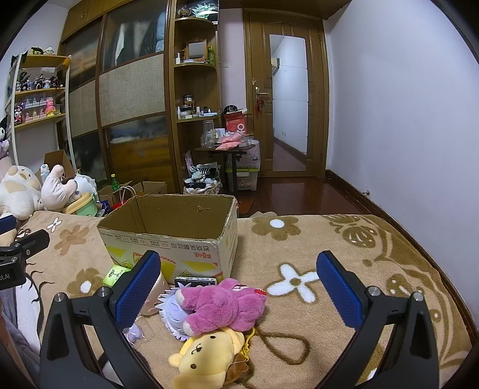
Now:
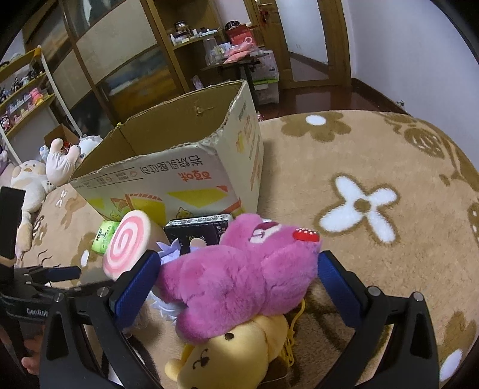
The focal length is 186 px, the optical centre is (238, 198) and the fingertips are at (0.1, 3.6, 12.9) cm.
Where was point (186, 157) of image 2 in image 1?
[202, 246]
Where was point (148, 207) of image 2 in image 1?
[163, 265]
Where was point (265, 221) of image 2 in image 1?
[239, 283]
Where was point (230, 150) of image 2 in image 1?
[223, 246]
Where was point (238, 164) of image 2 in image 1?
[225, 252]
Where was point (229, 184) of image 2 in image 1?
[219, 262]
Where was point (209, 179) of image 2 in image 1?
[210, 258]
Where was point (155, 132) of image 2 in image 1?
[164, 211]
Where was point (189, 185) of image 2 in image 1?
[197, 259]
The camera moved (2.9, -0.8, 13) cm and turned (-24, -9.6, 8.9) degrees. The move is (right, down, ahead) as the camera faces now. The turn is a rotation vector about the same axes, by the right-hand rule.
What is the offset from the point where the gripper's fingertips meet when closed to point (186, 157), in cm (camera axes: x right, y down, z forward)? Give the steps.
Match in image 1: (202, 246)
Lens distortion: small
Without the rotation = (202, 246) rotated by (24, 9.6, -8.9) degrees = (236, 169)
Shift in x = 236 - 186 = 50 px
Pixels from centre = 236 - 238 = -2 px
Depth = (focal length · move right - pixels from centre · move ahead) / shift = (186 · 2.9 - (-2) · 13) / 50 = (539.4 - (-26)) / 50 = 565.4 / 50 = 11.3 cm
Right of the camera ≈ -3.3 cm
Down from the camera ≈ -2.6 cm
Offset = (right, down, depth) - fingertips = (-3.3, -2.6, 11.3) - (0.1, 3.6, 12.9) = (-3.4, -6.2, -1.6) cm
Is that point where the fingertips would close? no
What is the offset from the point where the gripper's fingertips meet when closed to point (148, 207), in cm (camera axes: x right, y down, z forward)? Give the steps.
Match in image 1: (163, 265)
Lens distortion: significant, but it mostly cancels in the depth
Without the rotation = (163, 265) rotated by (24, 9.6, -8.9) degrees = (205, 191)
Shift in x = 205 - 148 = 57 px
Pixels from centre = 205 - 238 = -33 px
Depth = (focal length · move right - pixels from centre · move ahead) / shift = (186 · 2.9 - (-33) · 13) / 57 = (539.4 - (-429)) / 57 = 968.4 / 57 = 17.0 cm
Right of the camera ≈ -9.1 cm
Down from the camera ≈ 0.9 cm
Offset = (right, down, depth) - fingertips = (-9.1, 0.9, 17.0) - (0.1, 3.6, 12.9) = (-9.2, -2.7, 4.1) cm
Is that point where the fingertips would close? no
